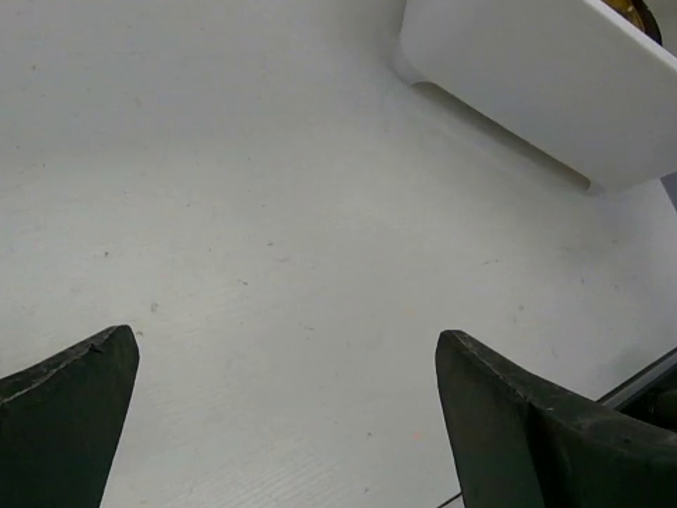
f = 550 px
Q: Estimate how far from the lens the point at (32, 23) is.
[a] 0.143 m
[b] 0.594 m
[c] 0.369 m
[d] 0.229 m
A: c
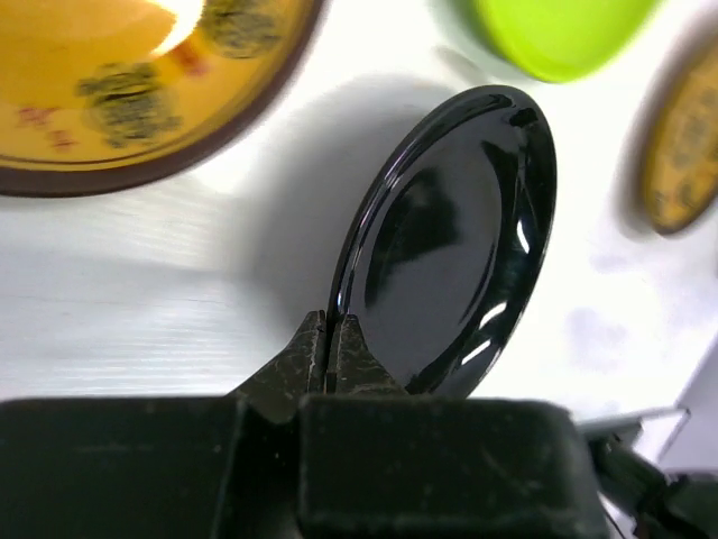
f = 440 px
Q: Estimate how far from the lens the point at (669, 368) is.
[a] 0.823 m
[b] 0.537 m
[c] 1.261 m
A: b
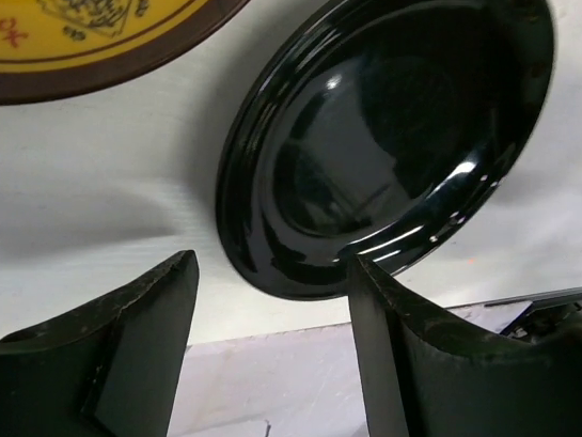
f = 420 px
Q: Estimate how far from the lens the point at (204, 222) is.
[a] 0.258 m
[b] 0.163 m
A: b
